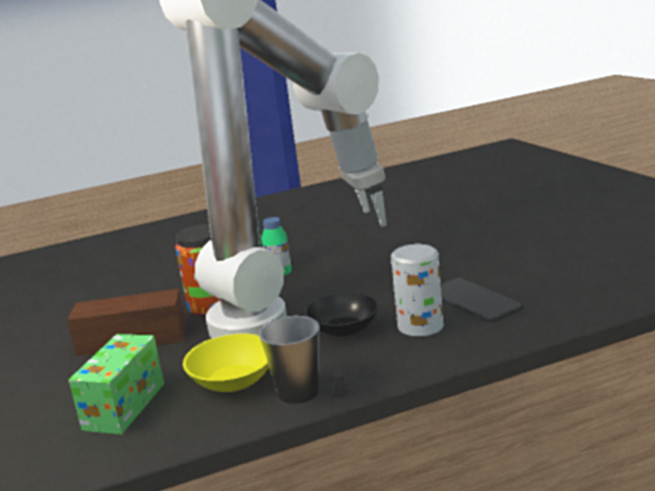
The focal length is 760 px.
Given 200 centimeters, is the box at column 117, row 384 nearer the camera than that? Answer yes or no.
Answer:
yes
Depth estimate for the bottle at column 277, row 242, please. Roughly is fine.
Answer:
136 centimeters
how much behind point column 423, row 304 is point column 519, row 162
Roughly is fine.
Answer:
77 centimeters
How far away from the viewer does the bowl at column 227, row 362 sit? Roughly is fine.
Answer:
109 centimeters
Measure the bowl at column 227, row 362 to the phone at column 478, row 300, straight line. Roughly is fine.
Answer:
39 centimeters
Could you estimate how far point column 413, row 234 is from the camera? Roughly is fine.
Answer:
150 centimeters
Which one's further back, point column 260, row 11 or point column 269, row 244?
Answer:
point column 269, row 244
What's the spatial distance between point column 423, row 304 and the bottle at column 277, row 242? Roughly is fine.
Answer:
36 centimeters
